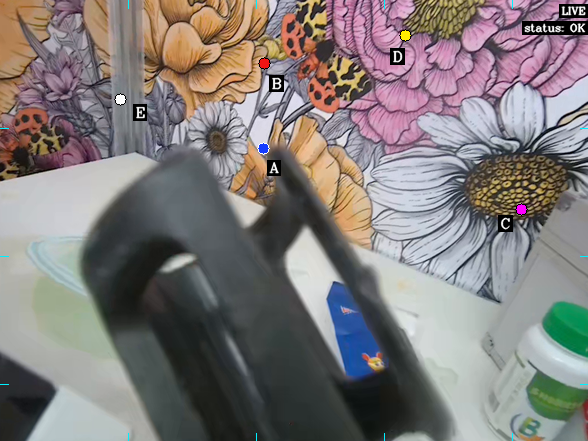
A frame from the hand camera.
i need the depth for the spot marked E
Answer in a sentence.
The spot marked E sits 69.0 centimetres from the camera.
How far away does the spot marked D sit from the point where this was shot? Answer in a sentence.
The spot marked D has a depth from the camera of 48.5 centimetres.
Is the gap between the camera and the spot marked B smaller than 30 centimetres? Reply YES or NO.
NO
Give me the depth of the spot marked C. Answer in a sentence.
Seen from the camera, the spot marked C lies at a depth of 47.6 centimetres.
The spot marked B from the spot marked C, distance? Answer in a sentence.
Taking depth into account, the spot marked B and the spot marked C are 39.5 centimetres apart.
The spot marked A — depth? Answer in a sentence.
From the look of it, the spot marked A is 61.4 centimetres from the camera.
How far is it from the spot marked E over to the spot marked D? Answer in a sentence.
From the spot marked E to the spot marked D it is 49.4 centimetres.
